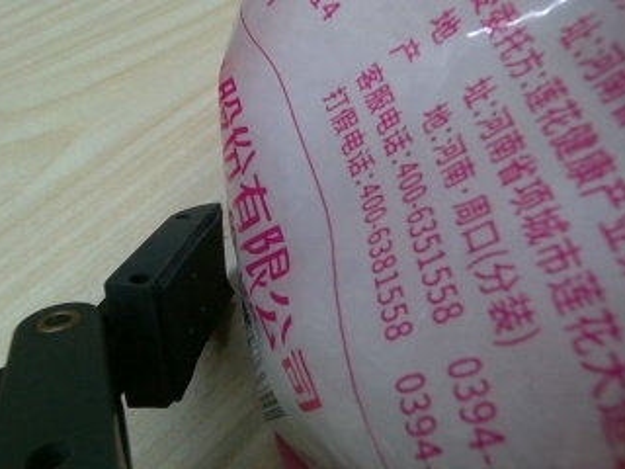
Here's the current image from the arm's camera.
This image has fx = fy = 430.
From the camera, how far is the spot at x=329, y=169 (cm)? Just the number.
6.6
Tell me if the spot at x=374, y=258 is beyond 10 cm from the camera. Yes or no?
no
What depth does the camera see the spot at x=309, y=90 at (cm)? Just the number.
7.0
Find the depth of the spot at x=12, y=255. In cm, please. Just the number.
11.2
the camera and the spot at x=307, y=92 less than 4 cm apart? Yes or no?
no
